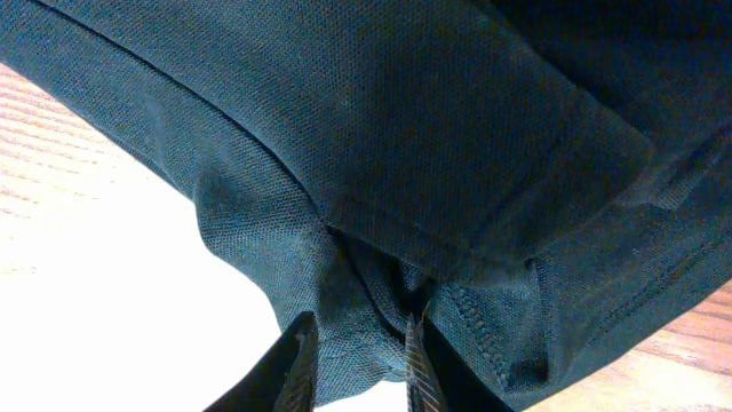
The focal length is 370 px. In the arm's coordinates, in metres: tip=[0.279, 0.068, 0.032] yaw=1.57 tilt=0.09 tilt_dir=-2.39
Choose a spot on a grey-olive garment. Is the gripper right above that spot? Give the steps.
Grey-olive garment: at (455, 153)
Going straight down, the gripper lands at: (368, 279)
Gap right in the picture ≈ 0.025 m
Gap up in the picture ≈ 0.042 m
Picture right, in the arm's axes = (cos(yaw), sin(yaw)) = (cos(1.57), sin(1.57)) = (0.001, 1.000)
Picture up, in the arm's axes = (-sin(yaw), cos(yaw)) = (-1.000, 0.001)
Move = gap right * picture right + gap up * picture up = 0.025 * (0.001, 1.000) + 0.042 * (-1.000, 0.001) = (-0.042, 0.025) m
New position = tip + move = (0.279, 0.068) + (-0.042, 0.025) = (0.237, 0.093) m
Length of the move = sqrt((-0.042)^2 + 0.025^2) = 0.049 m
Lined up (within 0.02 m)? 0.049 >= 0.02, so no
